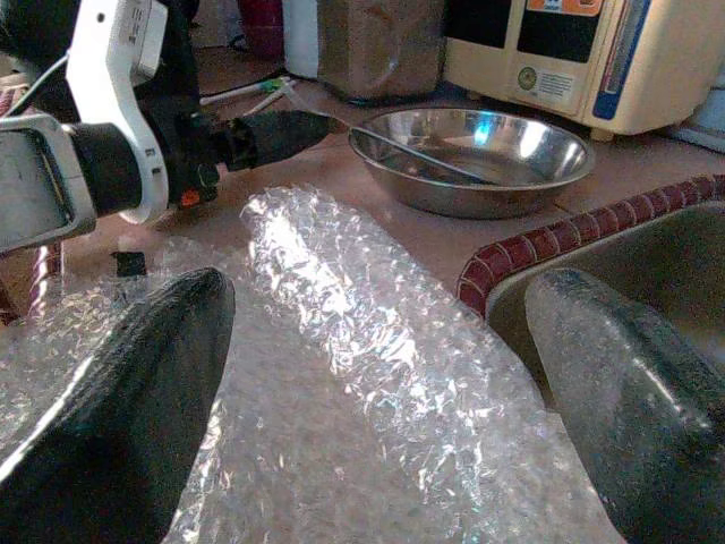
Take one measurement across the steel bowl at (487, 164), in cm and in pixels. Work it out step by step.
Actual size: about 14.2 cm
Edges: (360, 156), (591, 171)
Size in the image = sqrt((591 - 360)^2 + (171 - 156)^2) = 231 px
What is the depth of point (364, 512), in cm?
10.9
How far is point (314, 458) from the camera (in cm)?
12.2
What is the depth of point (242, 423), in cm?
13.2
